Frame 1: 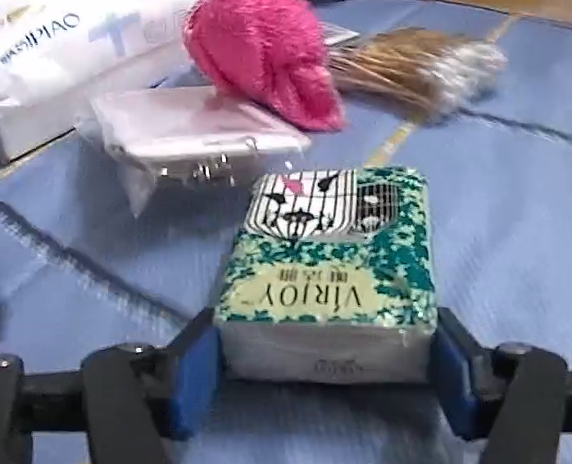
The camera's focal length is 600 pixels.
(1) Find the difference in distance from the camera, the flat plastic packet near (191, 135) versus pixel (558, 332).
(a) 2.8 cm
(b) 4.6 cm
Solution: (b) 4.6 cm
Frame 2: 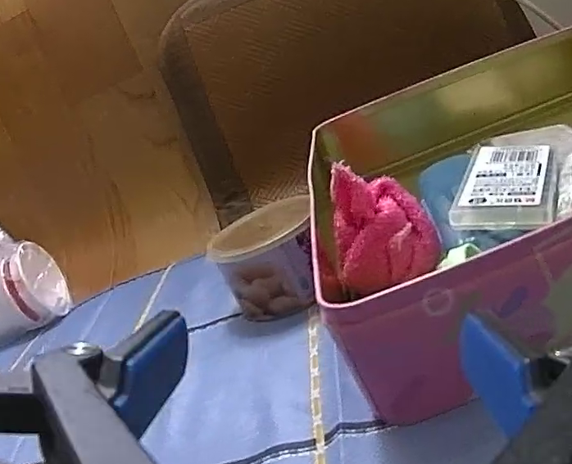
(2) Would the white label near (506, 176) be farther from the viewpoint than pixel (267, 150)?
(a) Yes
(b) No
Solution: (b) No
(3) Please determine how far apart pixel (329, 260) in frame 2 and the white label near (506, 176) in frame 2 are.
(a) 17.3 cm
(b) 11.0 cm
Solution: (b) 11.0 cm
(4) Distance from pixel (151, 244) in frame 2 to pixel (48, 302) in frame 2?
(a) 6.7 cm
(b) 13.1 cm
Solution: (b) 13.1 cm
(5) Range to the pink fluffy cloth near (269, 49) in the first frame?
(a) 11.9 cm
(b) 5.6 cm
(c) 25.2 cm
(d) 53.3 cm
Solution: (c) 25.2 cm
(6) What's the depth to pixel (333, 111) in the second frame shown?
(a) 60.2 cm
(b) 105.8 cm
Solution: (a) 60.2 cm
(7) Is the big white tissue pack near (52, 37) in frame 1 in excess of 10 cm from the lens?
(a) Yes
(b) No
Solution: (a) Yes
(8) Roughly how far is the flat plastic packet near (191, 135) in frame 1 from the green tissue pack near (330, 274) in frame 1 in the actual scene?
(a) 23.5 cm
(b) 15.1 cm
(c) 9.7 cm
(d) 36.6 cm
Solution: (c) 9.7 cm
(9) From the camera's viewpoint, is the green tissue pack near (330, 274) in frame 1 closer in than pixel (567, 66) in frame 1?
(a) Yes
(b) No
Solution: (a) Yes
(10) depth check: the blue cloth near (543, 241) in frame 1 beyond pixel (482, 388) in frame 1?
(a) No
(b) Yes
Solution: (b) Yes
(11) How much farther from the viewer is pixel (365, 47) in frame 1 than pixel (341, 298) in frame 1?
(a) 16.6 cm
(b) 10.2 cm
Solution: (a) 16.6 cm
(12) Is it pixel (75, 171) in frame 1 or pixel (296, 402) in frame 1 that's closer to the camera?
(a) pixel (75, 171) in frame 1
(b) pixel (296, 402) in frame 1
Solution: (b) pixel (296, 402) in frame 1
